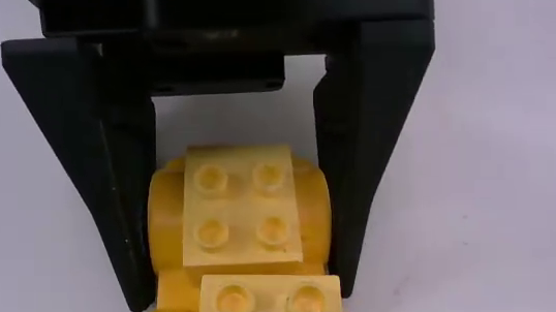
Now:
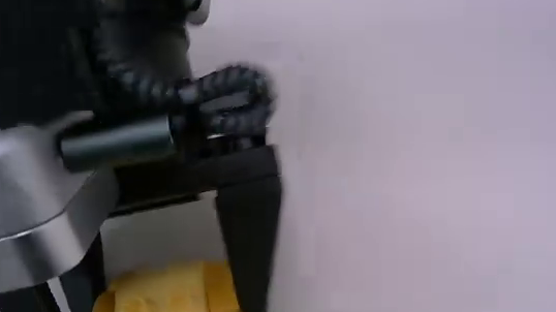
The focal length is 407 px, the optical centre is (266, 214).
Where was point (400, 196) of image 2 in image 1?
[520, 131]
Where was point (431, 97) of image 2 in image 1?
[553, 30]
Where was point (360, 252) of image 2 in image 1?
[475, 185]
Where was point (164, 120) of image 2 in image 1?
moved
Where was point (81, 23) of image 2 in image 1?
moved
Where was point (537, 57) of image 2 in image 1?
out of view
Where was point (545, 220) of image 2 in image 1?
out of view
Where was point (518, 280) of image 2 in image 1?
out of view
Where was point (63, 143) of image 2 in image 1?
out of view
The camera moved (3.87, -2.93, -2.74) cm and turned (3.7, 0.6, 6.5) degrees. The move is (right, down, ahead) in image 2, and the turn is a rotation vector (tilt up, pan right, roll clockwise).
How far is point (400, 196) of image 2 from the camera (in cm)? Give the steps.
Match in image 1: (520, 131)
Lens distortion: small
Without the rotation = (520, 131) rotated by (-3.7, -0.6, -6.5) degrees = (502, 131)
Shift in x = 502 − 400 = 102 px
Pixels from centre = 502 − 266 = 236 px
Depth = (focal length × move right − pixels from centre × move ahead) ÷ shift = (407 × 3.87 − 236 × (-2.74)) ÷ 102 = (1575.09 − (-646.64)) ÷ 102 = 2221.73 ÷ 102 = 21.8 cm
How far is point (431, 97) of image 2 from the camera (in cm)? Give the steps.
Match in image 1: (553, 30)
Lens distortion: small
Without the rotation = (553, 30) rotated by (-3.7, -0.6, -6.5) degrees = (518, 32)
Shift in x = 518 − 431 = 87 px
Pixels from centre = 518 − 266 = 252 px
Depth = (focal length × move right − pixels from centre × move ahead) ÷ shift = (407 × 3.87 − 252 × (-2.74)) ÷ 87 = (1575.09 − (-690.48)) ÷ 87 = 2265.57 ÷ 87 = 26.0 cm
